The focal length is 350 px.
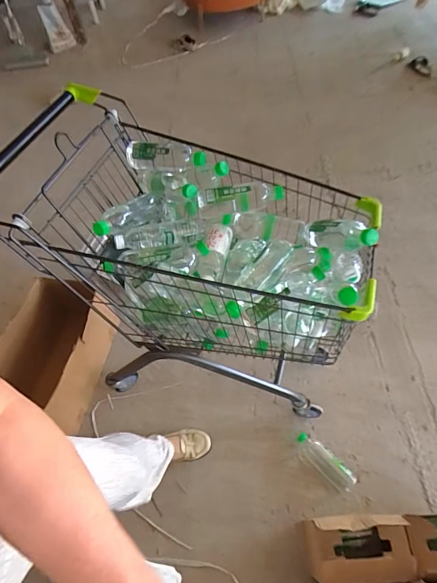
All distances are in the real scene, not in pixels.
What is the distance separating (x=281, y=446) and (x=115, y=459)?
2.272 feet

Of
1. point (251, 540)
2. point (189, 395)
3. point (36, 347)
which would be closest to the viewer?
point (251, 540)

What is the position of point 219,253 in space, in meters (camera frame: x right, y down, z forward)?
(0.003, -0.087, 0.802)

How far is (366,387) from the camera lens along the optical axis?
1267 mm

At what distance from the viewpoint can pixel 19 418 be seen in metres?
0.289

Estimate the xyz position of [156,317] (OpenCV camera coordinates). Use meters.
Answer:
(-0.144, 0.061, 0.819)

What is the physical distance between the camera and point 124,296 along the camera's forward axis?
30.19 inches

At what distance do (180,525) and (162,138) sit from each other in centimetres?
111.8

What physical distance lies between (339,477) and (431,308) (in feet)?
2.624

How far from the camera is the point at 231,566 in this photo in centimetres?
101.6

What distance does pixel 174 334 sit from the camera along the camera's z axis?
0.865 meters

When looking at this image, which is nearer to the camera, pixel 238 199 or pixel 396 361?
pixel 238 199

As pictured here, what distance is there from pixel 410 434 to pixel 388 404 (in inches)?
4.28

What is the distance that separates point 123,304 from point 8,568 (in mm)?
482

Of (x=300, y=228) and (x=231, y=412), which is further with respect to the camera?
(x=231, y=412)

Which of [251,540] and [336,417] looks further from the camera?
[336,417]

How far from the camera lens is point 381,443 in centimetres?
114.3

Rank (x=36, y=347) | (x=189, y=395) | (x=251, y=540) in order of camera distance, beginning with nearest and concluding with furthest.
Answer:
1. (x=251, y=540)
2. (x=36, y=347)
3. (x=189, y=395)

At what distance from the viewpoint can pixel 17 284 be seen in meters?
1.708

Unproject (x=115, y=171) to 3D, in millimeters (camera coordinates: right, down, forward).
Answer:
(-251, -291, 858)

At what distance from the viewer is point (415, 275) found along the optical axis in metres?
1.534

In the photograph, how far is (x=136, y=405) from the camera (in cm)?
129.6

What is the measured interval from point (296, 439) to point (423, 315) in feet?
2.434
